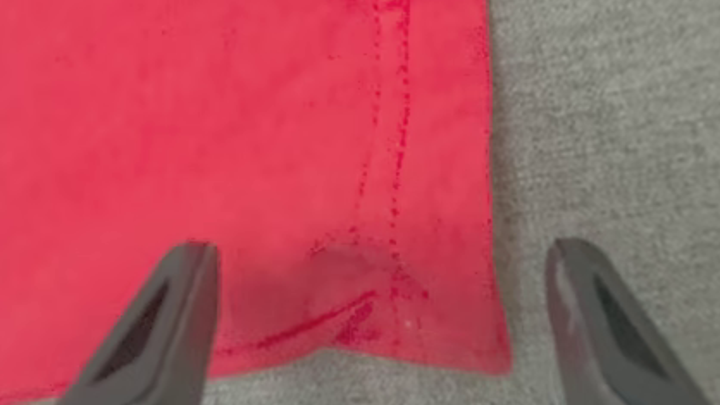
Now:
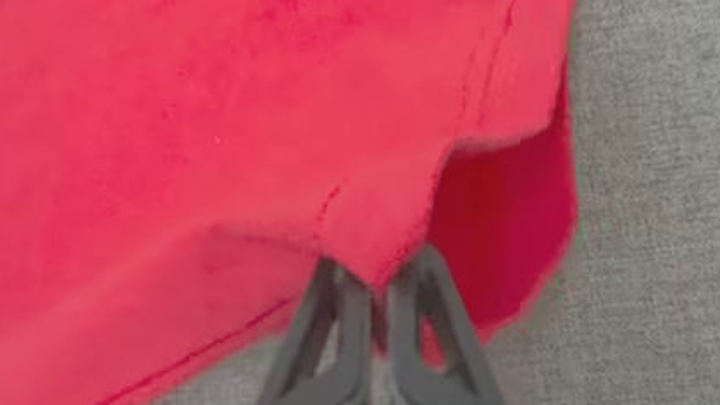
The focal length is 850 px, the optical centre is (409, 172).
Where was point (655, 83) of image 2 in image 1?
out of view
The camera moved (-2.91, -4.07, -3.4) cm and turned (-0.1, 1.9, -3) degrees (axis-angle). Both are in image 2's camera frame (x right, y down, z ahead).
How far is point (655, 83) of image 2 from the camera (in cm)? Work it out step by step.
In image 1: out of view, so can't triangulate
Depth by eye: about 16.4 cm
